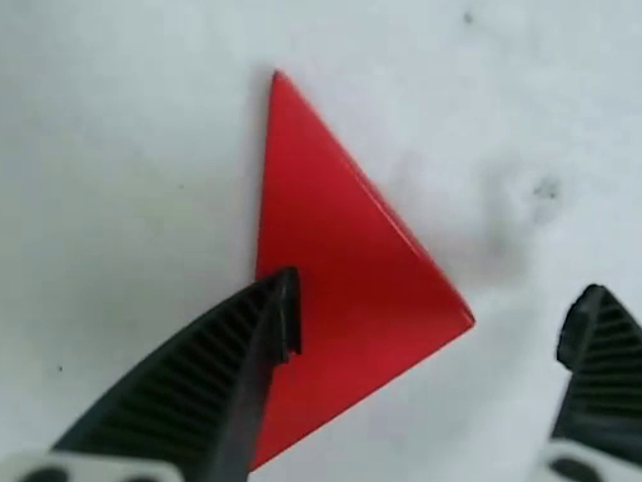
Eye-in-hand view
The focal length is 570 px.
Q1. Would you say the surface at [99, 121] or the surface at [563, 477] is farther from the camera?
A1. the surface at [99, 121]

Q2. For the surface at [504, 401] and the surface at [483, 176], whose distance to the camera is larger?
A2. the surface at [504, 401]

Q3. I want the one farther from the camera, the surface at [626, 140] or the surface at [393, 439].
A3. the surface at [393, 439]

Q4. How far from the camera would you say the surface at [487, 97] is? No need to be exact.
A4. 0.11 metres

